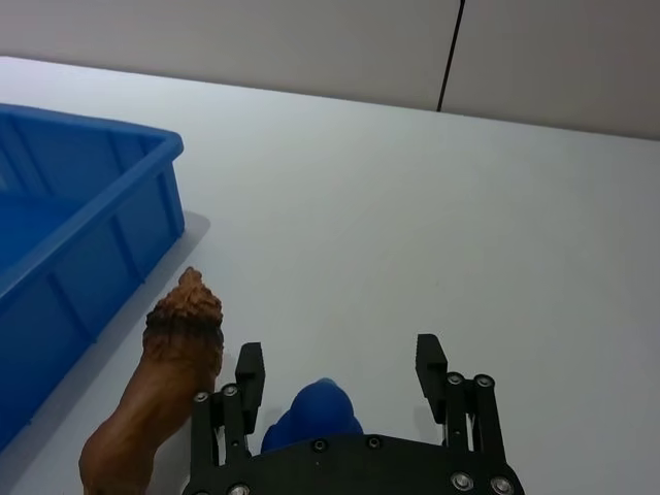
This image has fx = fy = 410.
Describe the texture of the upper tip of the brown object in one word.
Rough
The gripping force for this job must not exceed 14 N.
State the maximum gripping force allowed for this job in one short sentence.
The maximum gripping force allowed is 14 N.
What's the distance from my viewpoint to the brown doll at (176, 340), in inches?
approximately 6.3 inches
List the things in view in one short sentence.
A blue bin, a brown figure, a rounded blue object and a black gripper are in view on a white surface.
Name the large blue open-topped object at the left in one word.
Bin
